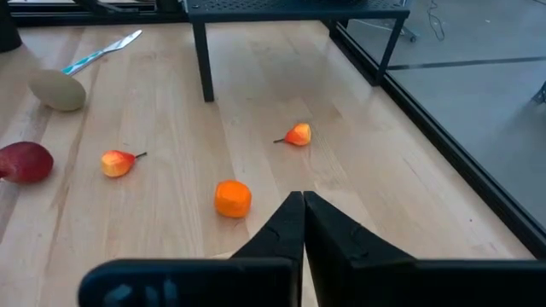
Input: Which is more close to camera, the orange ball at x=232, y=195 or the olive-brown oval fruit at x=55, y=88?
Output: the orange ball
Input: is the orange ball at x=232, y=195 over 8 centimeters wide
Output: no
